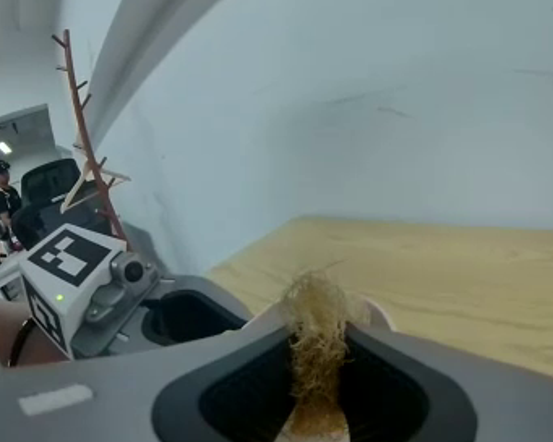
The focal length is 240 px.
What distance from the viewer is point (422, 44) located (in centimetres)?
27.4

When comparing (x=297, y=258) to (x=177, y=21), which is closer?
(x=297, y=258)

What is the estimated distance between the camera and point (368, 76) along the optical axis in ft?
1.165

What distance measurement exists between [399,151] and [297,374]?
0.397 m

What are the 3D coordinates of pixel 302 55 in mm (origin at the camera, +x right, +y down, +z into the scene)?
(41, -324, 417)

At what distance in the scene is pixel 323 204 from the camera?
1.778 feet

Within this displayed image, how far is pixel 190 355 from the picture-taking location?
7.0cm

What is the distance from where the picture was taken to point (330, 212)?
21.22 inches

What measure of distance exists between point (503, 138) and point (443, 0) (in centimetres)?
22.9

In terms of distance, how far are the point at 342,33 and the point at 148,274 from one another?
1.503ft

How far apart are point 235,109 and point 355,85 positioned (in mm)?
336

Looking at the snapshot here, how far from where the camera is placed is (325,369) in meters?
0.087

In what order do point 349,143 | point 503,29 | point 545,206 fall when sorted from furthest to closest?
point 349,143 > point 545,206 > point 503,29

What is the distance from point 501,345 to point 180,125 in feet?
3.181

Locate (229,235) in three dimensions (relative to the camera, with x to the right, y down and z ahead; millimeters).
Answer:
(-170, 53, 891)

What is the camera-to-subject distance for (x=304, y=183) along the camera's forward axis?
0.554 metres

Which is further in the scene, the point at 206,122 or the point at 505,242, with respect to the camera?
the point at 206,122

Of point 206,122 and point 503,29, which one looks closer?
point 503,29

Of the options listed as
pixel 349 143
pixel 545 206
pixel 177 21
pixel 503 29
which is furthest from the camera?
pixel 177 21

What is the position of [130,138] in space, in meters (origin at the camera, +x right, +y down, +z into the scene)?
(-0.809, -0.433, 1.232)

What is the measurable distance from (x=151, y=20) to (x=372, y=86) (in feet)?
2.757

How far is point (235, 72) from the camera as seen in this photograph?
0.548 meters

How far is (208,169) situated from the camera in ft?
2.636
